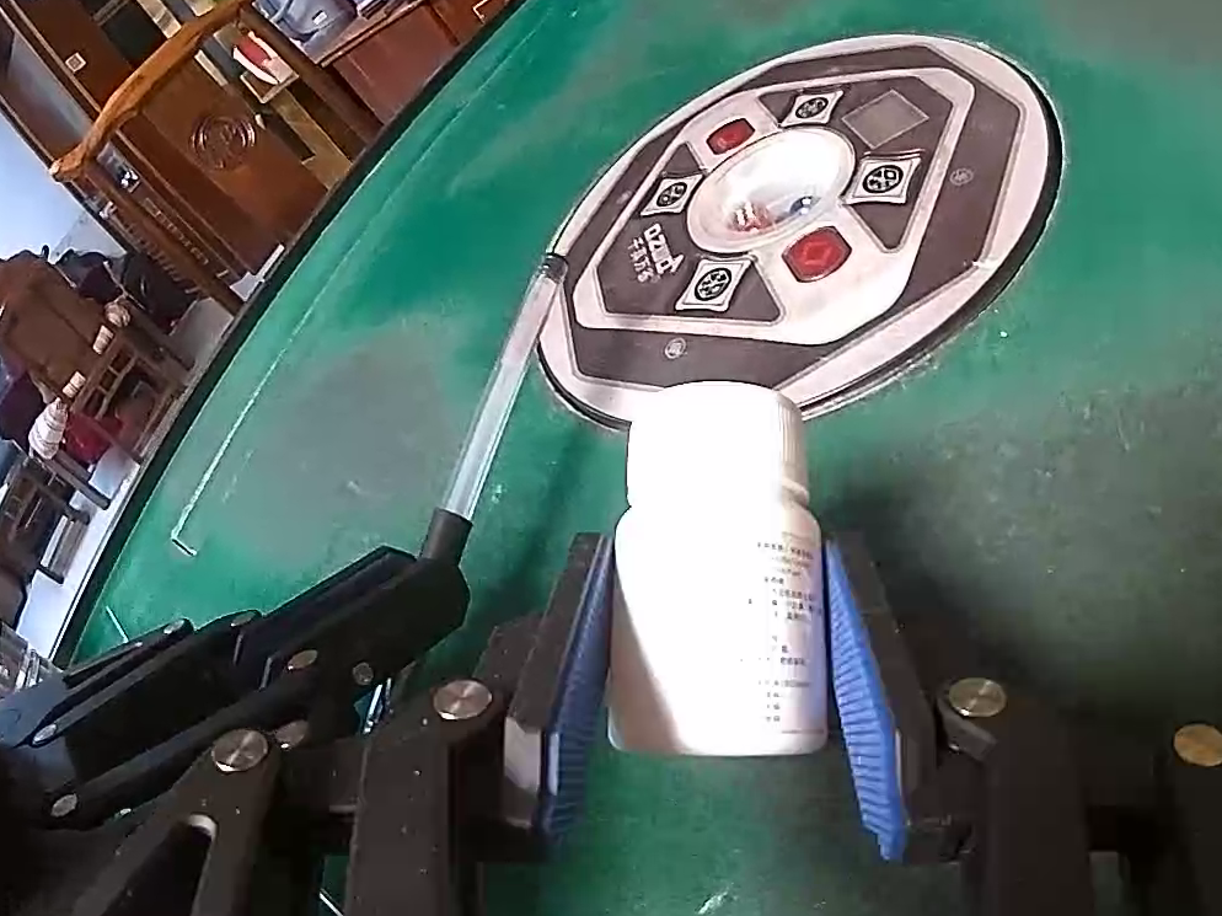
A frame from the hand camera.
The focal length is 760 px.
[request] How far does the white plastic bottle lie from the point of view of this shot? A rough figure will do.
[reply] The camera is 10 cm from the white plastic bottle.
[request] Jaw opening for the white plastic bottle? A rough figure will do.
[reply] roughly 3 cm
